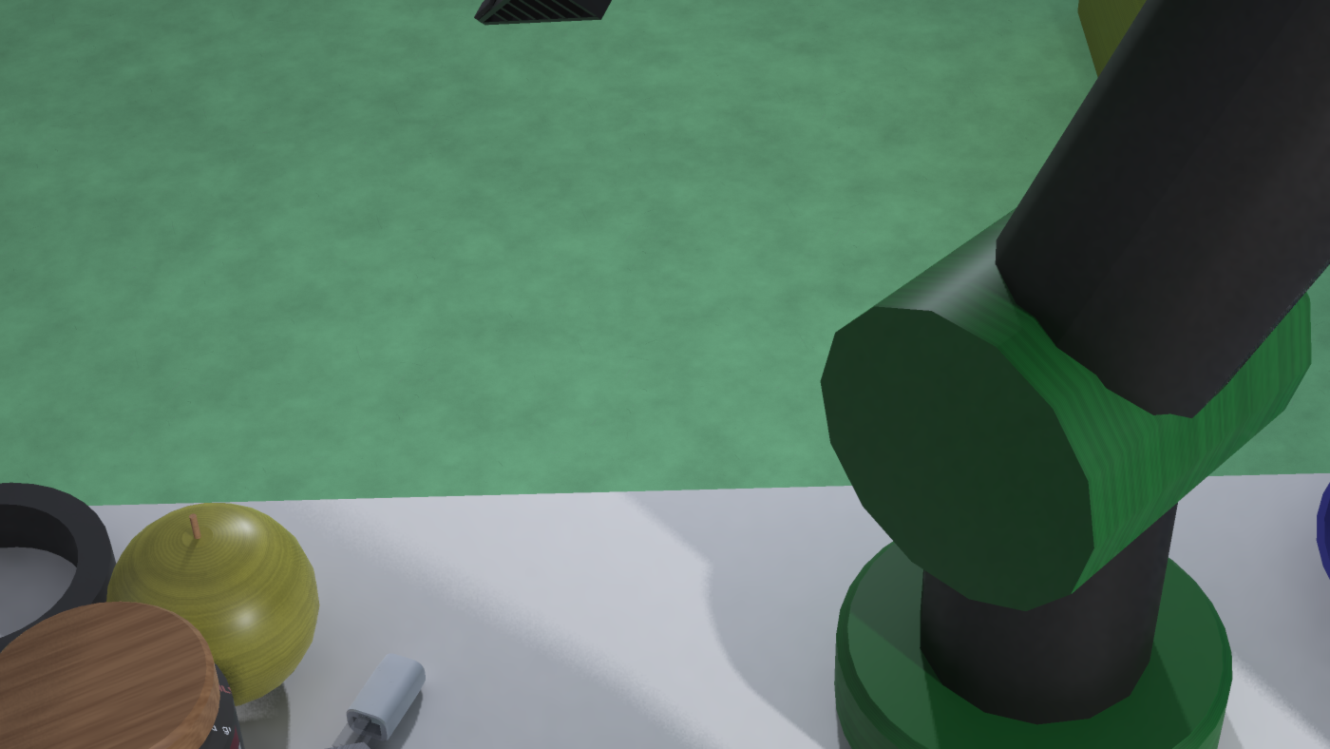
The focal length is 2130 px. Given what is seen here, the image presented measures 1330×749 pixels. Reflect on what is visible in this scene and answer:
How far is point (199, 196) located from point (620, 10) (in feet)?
2.08

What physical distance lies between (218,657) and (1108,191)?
36.0 centimetres

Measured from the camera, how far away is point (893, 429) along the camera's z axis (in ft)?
2.19

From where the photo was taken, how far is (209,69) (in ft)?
8.96

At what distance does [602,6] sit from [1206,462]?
0.28 meters

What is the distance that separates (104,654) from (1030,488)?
284mm

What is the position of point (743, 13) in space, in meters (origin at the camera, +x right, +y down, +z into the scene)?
(0.103, -0.474, 2.804)

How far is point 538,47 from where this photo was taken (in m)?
2.75

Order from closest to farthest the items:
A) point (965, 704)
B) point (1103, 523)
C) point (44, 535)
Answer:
point (1103, 523) < point (965, 704) < point (44, 535)

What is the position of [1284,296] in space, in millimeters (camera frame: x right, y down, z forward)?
(171, -22, 587)

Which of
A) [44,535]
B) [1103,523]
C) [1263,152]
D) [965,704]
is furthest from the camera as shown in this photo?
[44,535]

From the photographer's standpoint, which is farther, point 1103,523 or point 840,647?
point 840,647

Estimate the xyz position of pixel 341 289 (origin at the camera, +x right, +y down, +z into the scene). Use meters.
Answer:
(-0.360, -0.095, 2.374)

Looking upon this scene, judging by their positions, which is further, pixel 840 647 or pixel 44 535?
pixel 44 535

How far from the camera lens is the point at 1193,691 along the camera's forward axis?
2.434 feet

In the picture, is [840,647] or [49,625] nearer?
[49,625]

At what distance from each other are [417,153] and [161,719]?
1.99 m

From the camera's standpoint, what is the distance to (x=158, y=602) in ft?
2.46

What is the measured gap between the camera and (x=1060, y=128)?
2580 millimetres

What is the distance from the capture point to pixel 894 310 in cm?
63.8

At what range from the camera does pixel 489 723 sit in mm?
785

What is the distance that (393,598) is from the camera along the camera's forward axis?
2.738ft

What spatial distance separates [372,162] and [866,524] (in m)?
1.79
